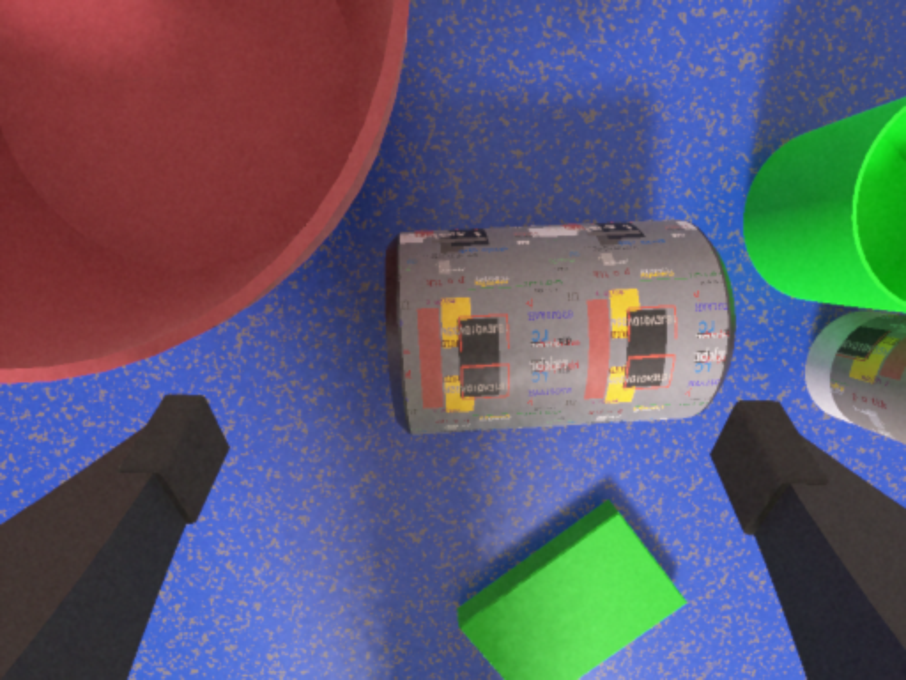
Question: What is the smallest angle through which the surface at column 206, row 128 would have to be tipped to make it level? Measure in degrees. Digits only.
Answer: 0

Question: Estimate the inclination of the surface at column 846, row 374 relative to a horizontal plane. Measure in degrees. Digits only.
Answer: 90

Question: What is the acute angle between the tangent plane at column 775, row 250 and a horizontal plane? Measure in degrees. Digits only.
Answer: 89

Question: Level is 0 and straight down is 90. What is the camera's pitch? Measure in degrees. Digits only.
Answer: 81

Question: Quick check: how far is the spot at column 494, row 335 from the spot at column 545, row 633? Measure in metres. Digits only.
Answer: 0.16

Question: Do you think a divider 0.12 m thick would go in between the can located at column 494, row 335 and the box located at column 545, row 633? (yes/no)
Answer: no

